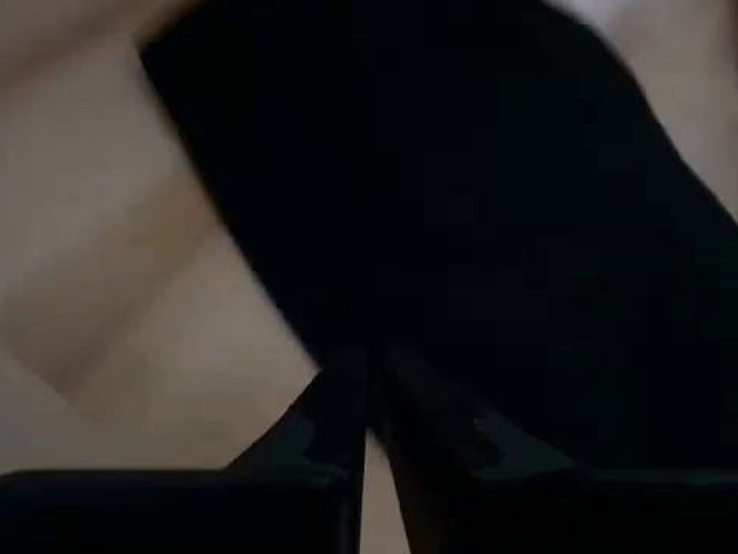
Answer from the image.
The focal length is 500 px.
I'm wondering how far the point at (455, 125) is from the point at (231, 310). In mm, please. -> I get 111 millimetres.
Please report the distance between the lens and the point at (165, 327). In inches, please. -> 5.5 inches.
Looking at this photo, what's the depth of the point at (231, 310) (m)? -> 0.150 metres.
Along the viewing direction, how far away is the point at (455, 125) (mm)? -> The camera is 195 millimetres from the point at (455, 125).
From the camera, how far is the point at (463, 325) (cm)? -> That's 17.7 centimetres.
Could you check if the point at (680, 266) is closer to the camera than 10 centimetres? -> no
